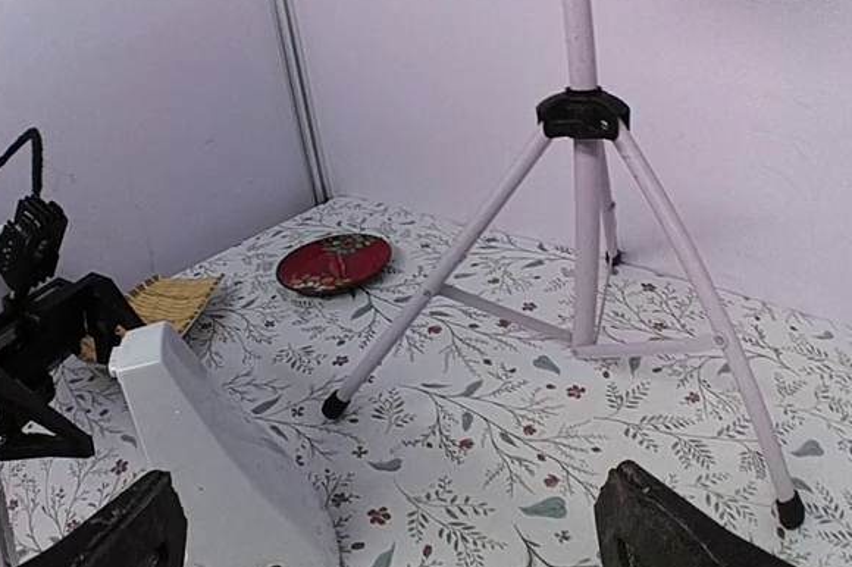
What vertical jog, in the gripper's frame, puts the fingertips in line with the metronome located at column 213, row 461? 4.3 inches down
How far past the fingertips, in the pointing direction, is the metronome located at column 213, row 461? around 3.8 inches
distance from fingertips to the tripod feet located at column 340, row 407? around 13.5 inches
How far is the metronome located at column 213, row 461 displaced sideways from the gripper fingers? 3.4 inches left
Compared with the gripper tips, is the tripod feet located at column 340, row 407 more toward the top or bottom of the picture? top
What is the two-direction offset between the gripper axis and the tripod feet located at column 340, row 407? 1.5 inches left, 8.7 inches down
